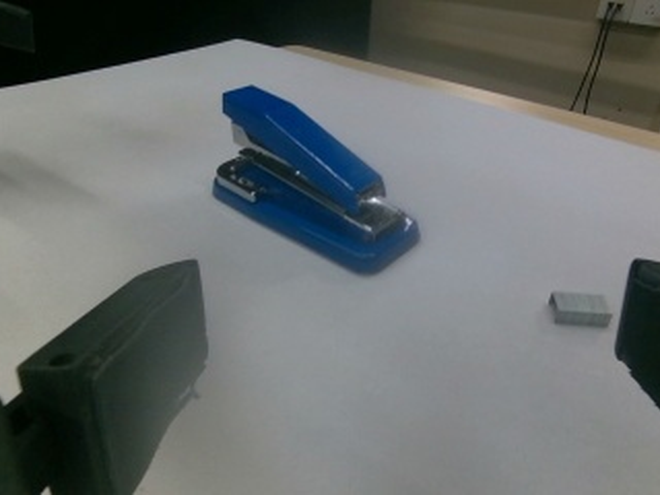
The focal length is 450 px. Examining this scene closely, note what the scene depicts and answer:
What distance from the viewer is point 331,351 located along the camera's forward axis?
18.6cm

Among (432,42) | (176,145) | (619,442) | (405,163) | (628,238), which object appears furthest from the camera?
(432,42)

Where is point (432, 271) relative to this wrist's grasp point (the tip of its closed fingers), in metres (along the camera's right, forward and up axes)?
(0.033, 0.113, -0.006)

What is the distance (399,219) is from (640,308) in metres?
0.162

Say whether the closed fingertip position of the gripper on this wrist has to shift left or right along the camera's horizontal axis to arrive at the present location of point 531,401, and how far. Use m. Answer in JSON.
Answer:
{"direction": "right", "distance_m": 0.056}

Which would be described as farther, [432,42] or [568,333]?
[432,42]

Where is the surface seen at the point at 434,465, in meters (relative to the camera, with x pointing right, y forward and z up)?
(0.034, 0.145, -0.072)

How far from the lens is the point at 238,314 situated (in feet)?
0.675

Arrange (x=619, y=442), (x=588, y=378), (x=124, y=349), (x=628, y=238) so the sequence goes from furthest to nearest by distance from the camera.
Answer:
(x=628, y=238), (x=588, y=378), (x=619, y=442), (x=124, y=349)

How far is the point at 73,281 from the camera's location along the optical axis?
22.9 centimetres

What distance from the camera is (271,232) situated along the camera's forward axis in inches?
10.13

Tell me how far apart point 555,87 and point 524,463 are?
4.696 feet

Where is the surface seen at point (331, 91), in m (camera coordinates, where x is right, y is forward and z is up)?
(0.002, 0.450, 0.156)

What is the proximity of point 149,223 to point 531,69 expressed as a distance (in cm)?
137.5

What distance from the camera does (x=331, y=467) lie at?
0.483ft

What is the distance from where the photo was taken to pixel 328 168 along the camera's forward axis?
230 mm

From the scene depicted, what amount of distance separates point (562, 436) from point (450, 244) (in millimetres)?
115

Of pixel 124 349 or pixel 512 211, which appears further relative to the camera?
pixel 512 211

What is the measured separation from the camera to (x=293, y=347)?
0.619 ft

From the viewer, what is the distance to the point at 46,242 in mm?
257

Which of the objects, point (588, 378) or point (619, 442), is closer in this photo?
point (619, 442)

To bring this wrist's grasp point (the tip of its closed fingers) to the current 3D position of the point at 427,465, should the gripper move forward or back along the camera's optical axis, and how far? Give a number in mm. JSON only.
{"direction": "forward", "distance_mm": 34}

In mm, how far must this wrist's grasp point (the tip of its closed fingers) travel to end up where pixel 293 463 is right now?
81

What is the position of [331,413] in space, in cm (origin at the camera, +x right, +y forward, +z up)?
(0.1, 16.3, -6.0)

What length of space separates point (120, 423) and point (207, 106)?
40.1 cm

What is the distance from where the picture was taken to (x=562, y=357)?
0.577 ft

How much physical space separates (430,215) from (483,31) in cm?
131.1
